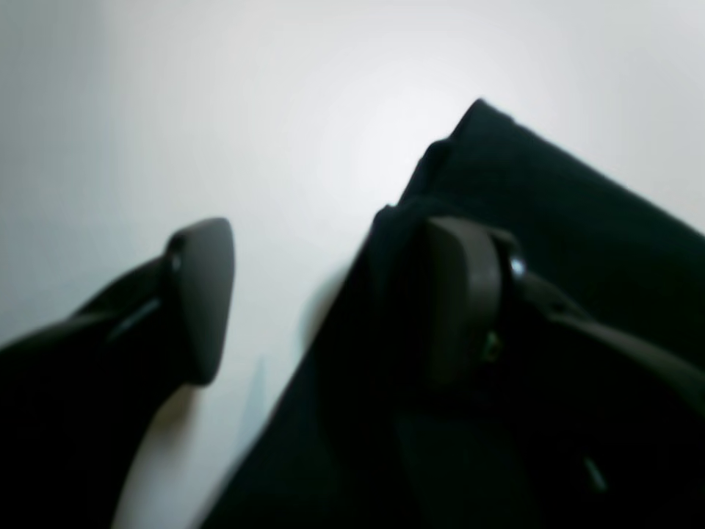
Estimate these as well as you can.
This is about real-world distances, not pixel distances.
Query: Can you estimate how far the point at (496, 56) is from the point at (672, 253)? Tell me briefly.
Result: Best guess: 0.115 m.
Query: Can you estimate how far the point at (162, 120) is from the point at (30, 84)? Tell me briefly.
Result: Approximately 0.065 m.
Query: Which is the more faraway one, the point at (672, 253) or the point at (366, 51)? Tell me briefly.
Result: the point at (366, 51)
